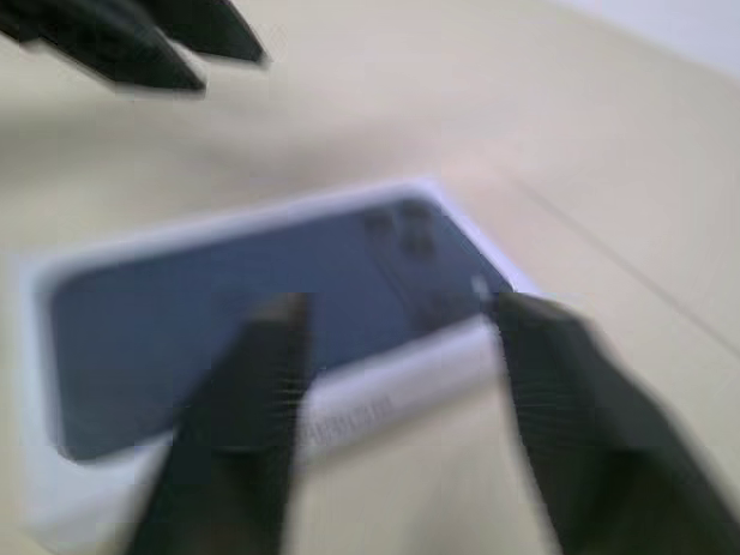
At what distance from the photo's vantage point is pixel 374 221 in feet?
0.65

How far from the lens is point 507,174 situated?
0.26 m

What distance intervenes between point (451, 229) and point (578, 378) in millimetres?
140

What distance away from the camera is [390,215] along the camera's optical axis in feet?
0.67

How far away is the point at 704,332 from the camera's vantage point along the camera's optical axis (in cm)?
19.5

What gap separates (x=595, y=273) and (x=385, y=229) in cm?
9.6

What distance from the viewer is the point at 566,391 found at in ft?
0.23

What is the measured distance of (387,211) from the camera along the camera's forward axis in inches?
8.04

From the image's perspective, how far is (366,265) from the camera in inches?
6.92

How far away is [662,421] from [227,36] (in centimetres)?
22.4

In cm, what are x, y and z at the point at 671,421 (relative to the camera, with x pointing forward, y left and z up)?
(6.6, -4.2, -2.0)

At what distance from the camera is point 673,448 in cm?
6.3

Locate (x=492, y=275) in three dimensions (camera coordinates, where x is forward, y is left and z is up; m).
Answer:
(0.188, -0.048, 0.001)

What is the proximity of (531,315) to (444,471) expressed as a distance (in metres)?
0.07

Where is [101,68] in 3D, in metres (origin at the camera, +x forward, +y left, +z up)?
(0.158, 0.092, 0.072)

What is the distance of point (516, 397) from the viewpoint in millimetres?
85

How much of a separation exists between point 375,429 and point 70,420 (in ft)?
0.27
